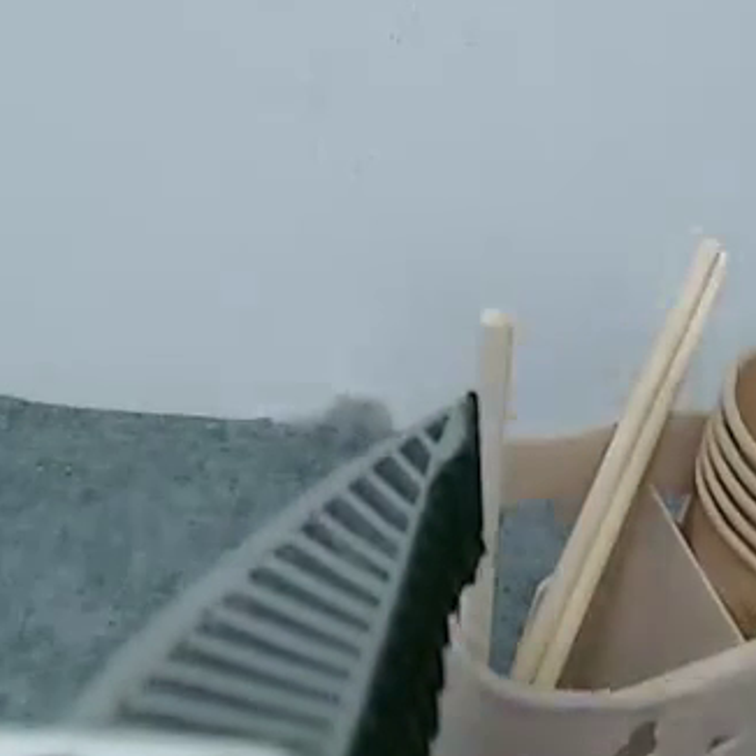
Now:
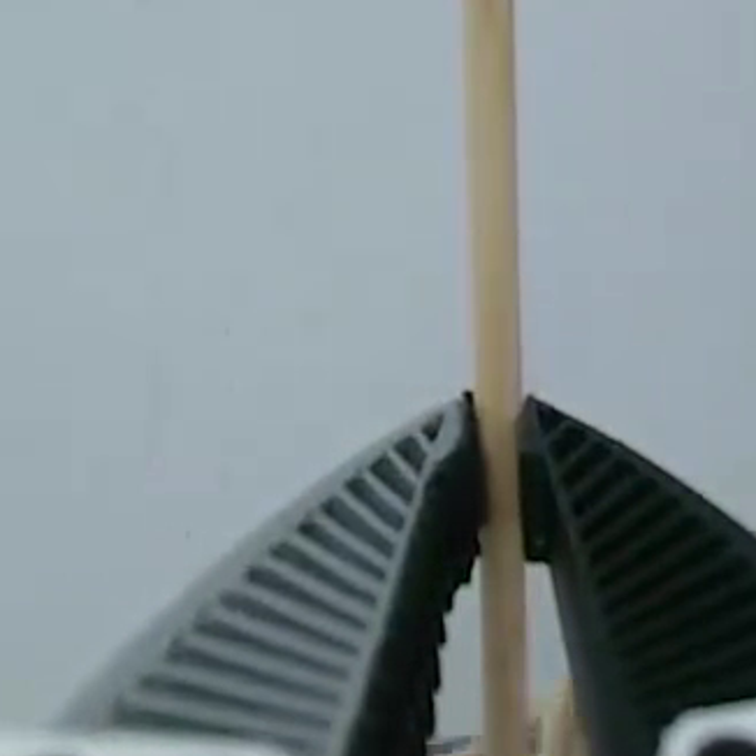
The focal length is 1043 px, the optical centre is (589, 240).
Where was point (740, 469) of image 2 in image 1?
out of view
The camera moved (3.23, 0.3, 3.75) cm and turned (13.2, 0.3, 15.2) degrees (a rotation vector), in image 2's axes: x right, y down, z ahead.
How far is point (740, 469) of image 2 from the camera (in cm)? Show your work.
Same point in image 1: out of view, so can't triangulate
Estimated depth ≈ 42.8 cm
